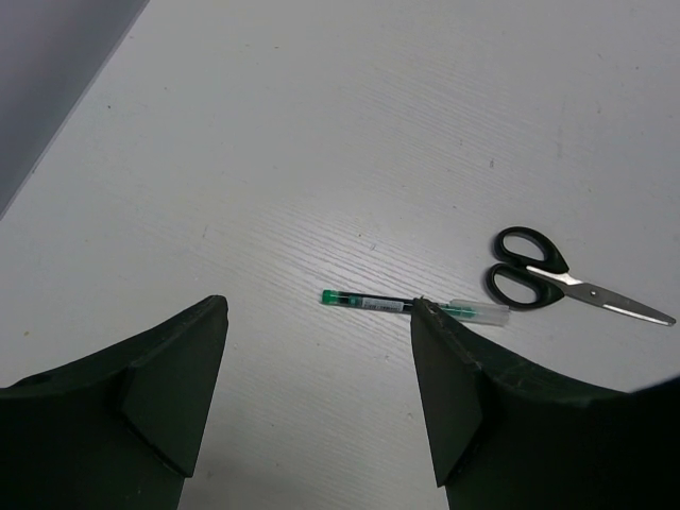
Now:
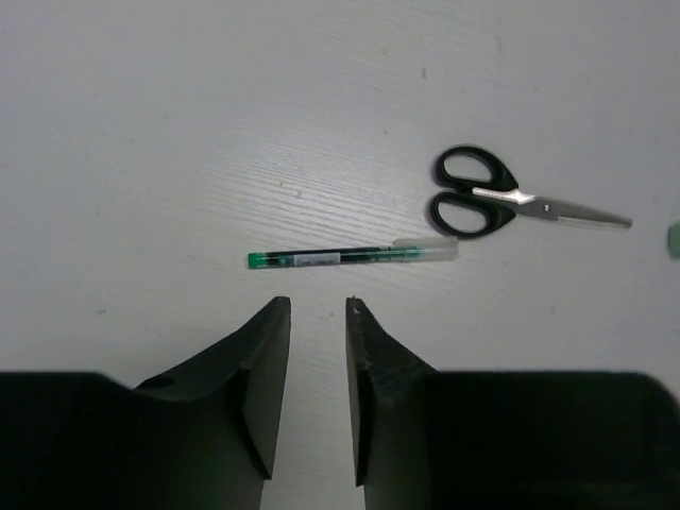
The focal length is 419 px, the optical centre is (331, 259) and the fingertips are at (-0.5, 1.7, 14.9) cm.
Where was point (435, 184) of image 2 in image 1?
[493, 256]
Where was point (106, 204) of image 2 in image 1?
[212, 229]
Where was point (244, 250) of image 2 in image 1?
[320, 286]
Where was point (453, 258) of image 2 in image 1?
[503, 325]
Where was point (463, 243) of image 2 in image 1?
[514, 313]
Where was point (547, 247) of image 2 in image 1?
[592, 329]
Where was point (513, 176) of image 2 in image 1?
[564, 261]
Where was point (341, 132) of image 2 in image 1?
[416, 201]
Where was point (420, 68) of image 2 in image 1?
[488, 159]
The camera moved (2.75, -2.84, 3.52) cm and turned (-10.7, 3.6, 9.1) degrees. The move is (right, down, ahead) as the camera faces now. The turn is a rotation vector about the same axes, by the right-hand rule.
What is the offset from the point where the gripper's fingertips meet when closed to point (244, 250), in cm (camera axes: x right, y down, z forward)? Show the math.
Match in image 1: (320, 286)
Lens distortion: small
With the camera's turn undone = (320, 286) rotated by (10.7, -3.6, -9.1) degrees = (292, 211)
Parallax in x = 292 - 244 = 48 px
Pixels from centre = 292 - 331 = -39 px
Depth = (focal length × move right - pixels from centre × move ahead) / parallax = (419 × 2.75 - (-39) × 3.52) / 48 = (1152.25 - (-137.28)) / 48 = 1289.53 / 48 = 26.9 cm
Right of the camera = (x - centre x) × depth / focal length = (244 - 331) × 26.9 / 419 = -5.6 cm
Down from the camera = (y - centre y) × depth / focal length = (250 - 259) × 26.9 / 419 = -0.6 cm
From the fingertips = (right, down, depth) - fingertips = (-5.6, -0.6, 26.9) - (-0.5, 1.7, 14.9) = (-5.1, -2.3, 12.0) cm
If I closed now, would that point be between the fingertips? no
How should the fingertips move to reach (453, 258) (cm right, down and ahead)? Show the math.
Match in image 1: (503, 325)
Lens distortion: small
With the camera's turn undone = (503, 325) rotated by (10.7, -3.6, -9.1) degrees = (474, 221)
Parallax in y = 221 - 258 = -37 px
Pixels from centre = 221 - 259 = -38 px
Depth = (focal length × move down - pixels from centre × move ahead) / parallax = (419 × (-2.84) - (-38) × 3.52) / (-37) = (-1189.96 - (-133.76)) / (-37) = -1056.2 / (-37) = 28.5 cm
Right of the camera = (x - centre x) × depth / focal length = (453 - 331) × 28.5 / 419 = 8.3 cm
Down from the camera = (y - centre y) × depth / focal length = (258 - 259) × 28.5 / 419 = -0.1 cm
From the fingertips = (right, down, depth) - fingertips = (8.3, -0.1, 28.5) - (-0.5, 1.7, 14.9) = (8.8, -1.8, 13.6) cm
If I closed now, would that point be between the fingertips? no
